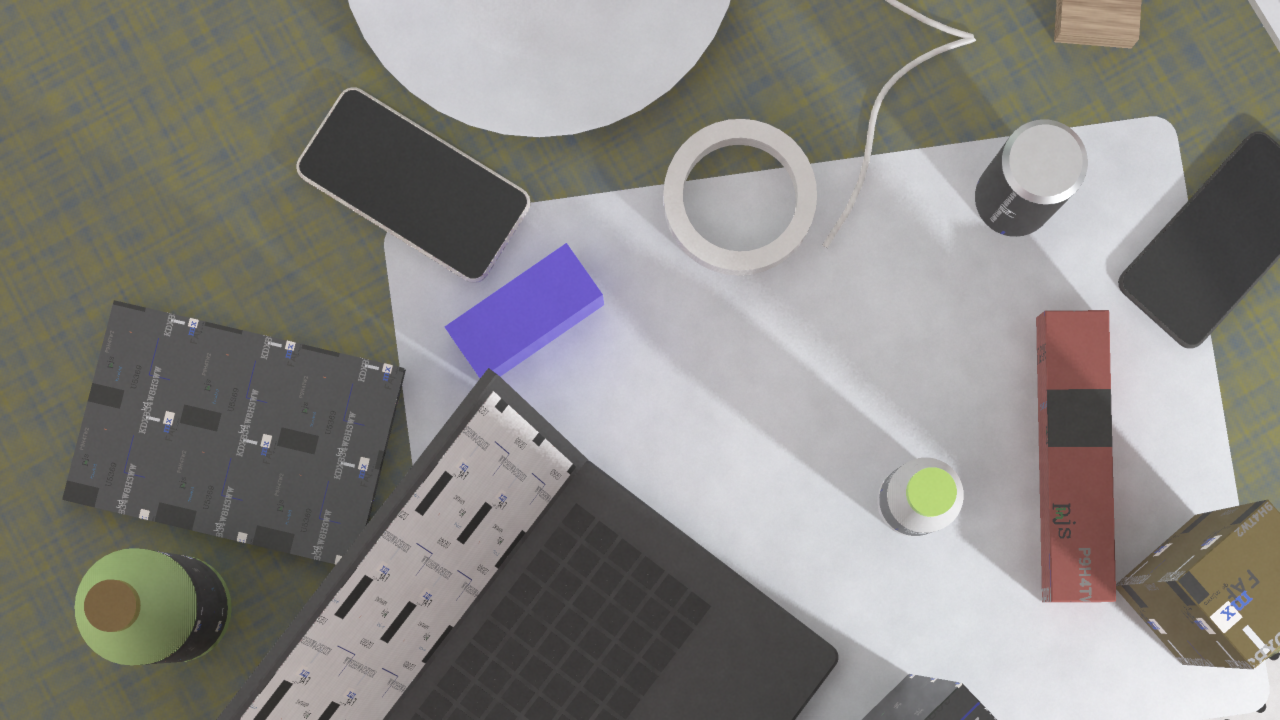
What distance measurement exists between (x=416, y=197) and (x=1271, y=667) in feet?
4.038

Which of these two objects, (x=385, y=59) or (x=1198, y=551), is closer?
(x=1198, y=551)

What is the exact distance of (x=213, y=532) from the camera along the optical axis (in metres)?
1.605

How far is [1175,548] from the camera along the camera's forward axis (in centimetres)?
154.2

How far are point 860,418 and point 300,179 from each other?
40.7 centimetres

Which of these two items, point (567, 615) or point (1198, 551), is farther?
point (567, 615)

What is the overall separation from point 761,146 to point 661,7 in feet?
0.381

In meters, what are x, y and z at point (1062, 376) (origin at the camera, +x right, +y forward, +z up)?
(0.273, 1.587, -0.011)

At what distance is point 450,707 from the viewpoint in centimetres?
159.0

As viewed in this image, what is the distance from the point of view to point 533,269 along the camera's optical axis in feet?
5.192

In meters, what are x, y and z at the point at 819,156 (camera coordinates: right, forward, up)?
(0.120, 1.643, 0.136)

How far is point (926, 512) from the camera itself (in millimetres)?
1503

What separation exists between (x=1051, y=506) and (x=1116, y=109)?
277 mm

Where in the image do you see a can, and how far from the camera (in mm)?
[1031, 177], 1504 mm

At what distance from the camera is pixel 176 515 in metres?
1.607

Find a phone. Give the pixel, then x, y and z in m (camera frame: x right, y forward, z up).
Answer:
[413,185], at (-0.151, 1.633, 0.116)

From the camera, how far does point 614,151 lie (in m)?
1.643

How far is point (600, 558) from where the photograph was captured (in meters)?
1.600
